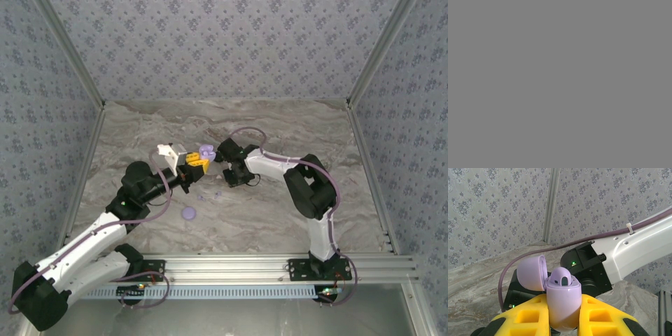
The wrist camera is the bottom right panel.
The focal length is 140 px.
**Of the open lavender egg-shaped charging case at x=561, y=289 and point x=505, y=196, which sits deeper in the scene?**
Point x=505, y=196

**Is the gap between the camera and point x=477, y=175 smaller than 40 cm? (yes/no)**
No

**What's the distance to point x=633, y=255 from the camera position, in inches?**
About 7.6 in

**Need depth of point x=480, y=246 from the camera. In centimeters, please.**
About 61.0 cm

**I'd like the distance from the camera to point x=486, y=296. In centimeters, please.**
About 44.8 cm

